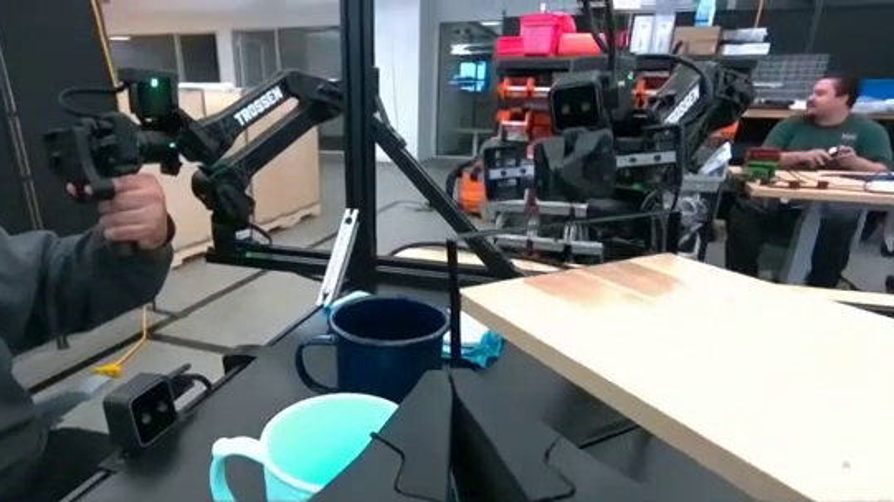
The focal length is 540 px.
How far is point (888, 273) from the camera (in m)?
2.92
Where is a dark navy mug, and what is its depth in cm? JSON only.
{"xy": [389, 365], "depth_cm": 40.1}
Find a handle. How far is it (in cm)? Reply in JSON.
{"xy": [243, 446], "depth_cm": 29.0}
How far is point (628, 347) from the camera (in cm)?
26.7
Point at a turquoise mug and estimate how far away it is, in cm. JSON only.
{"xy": [313, 440], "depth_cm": 31.5}
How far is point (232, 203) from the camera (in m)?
0.82
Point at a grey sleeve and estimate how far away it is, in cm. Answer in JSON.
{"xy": [48, 283], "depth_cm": 71.5}
